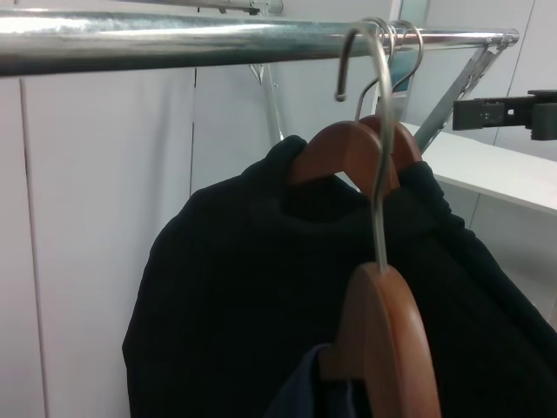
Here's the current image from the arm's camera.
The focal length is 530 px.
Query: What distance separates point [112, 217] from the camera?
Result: 1.034 meters
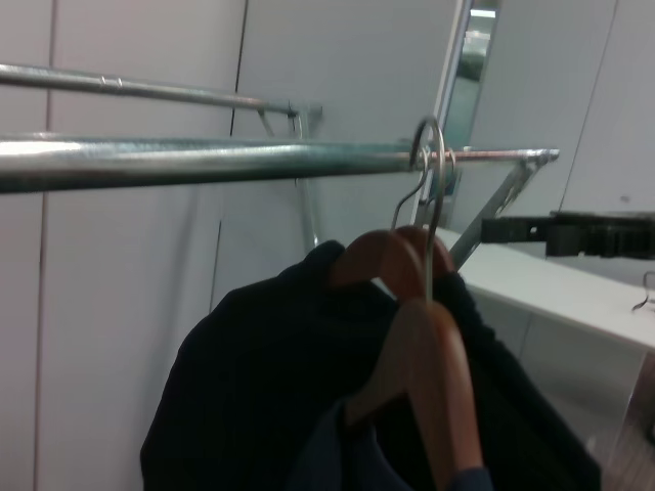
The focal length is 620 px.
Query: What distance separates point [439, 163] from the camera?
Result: 0.556 meters
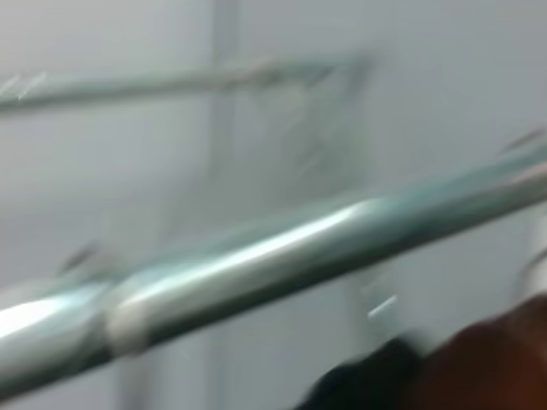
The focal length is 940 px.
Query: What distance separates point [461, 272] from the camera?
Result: 0.940 meters
